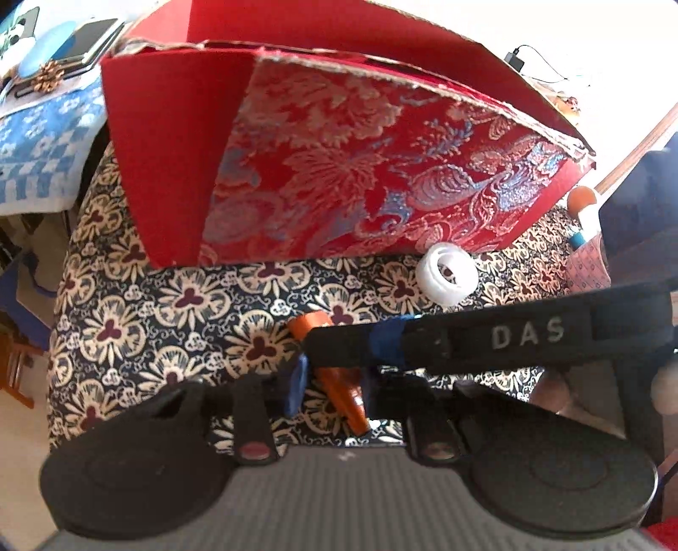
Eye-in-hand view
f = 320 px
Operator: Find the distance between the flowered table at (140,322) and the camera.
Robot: 13.8 cm.
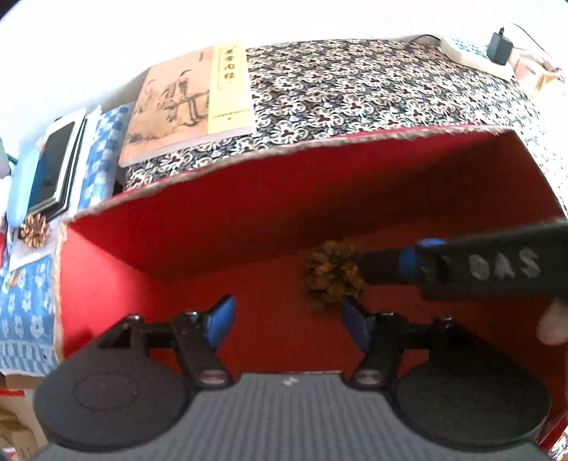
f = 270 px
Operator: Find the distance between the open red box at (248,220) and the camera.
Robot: 15.6 cm.
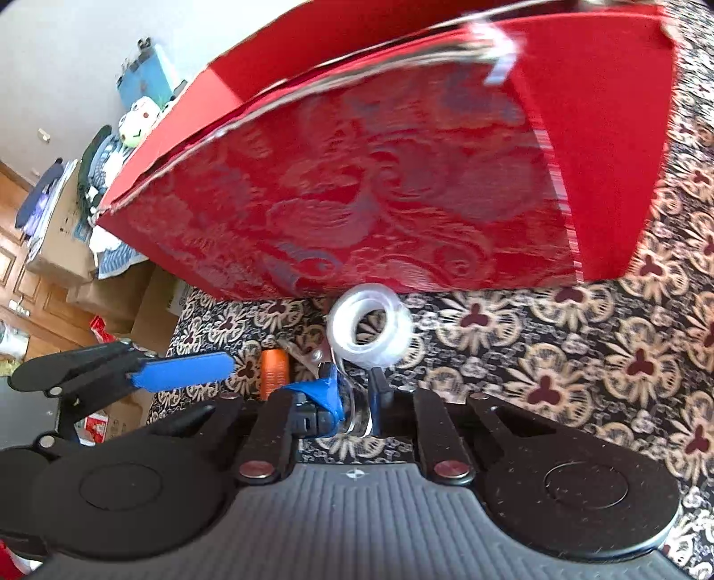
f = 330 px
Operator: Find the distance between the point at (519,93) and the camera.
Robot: 6.1 cm.
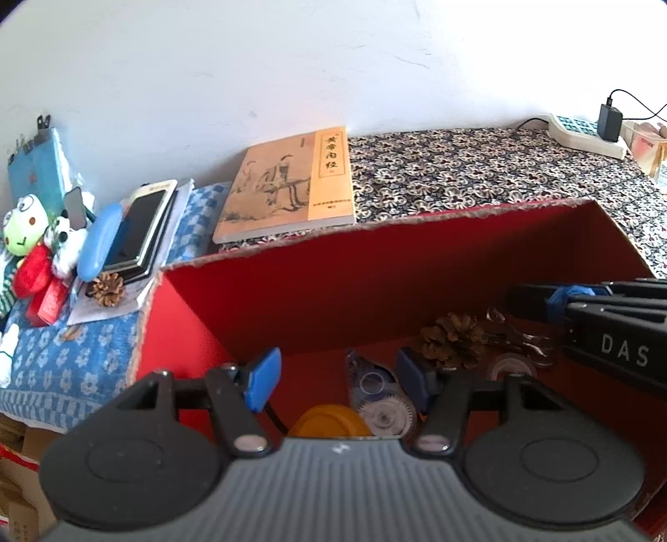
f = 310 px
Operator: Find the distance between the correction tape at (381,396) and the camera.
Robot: 20.8 cm.
